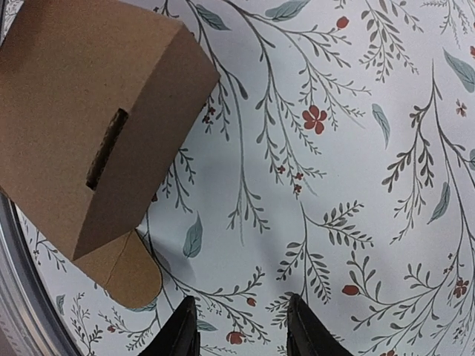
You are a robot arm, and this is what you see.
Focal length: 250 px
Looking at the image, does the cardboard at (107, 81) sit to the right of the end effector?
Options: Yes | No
No
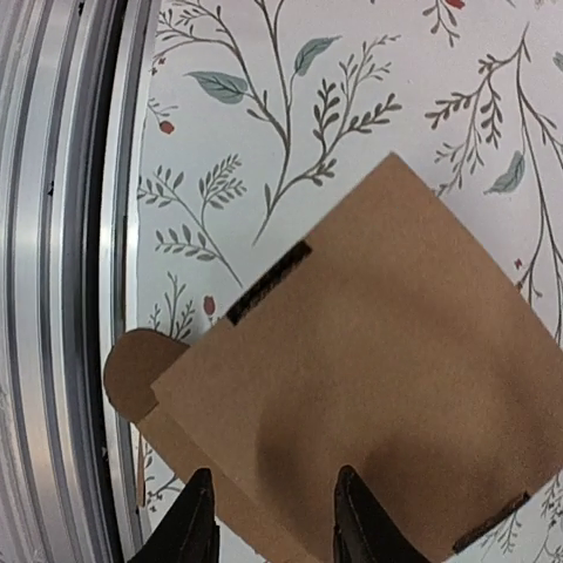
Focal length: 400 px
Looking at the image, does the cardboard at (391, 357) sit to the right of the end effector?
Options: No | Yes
Yes
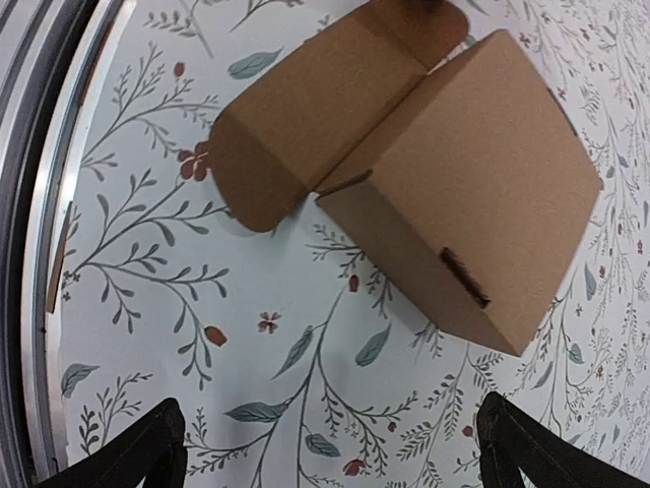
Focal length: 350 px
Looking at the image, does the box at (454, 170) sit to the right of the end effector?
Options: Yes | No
Yes
